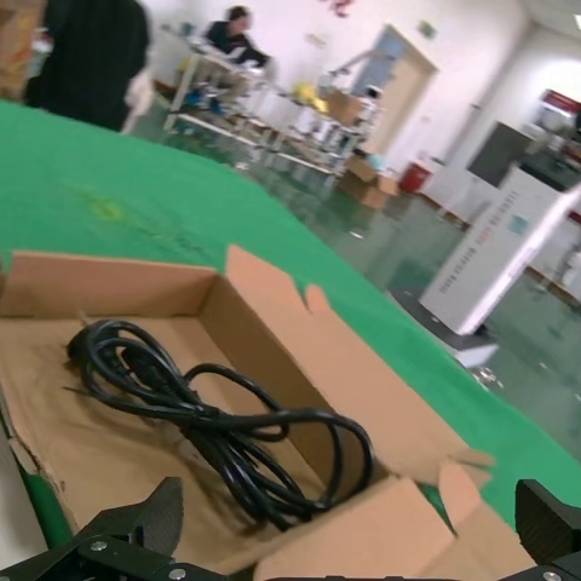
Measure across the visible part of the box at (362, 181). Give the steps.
Real size ≈ 59.4 cm
Edges: (347, 171), (389, 199)
Size in the image = √((389 − 347)² + (199 − 171)²) = 50 px
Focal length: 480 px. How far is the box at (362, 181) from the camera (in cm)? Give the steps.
Distance from the camera = focal length × real size ÷ size in the image = 480 × 59.4 ÷ 50 = 570.2 cm
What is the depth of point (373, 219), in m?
5.033
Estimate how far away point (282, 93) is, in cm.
472.5
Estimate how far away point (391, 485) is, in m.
0.284
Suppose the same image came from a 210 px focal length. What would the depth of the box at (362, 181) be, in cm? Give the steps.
Distance from the camera = focal length × real size ÷ size in the image = 210 × 59.4 ÷ 50 = 249.5 cm
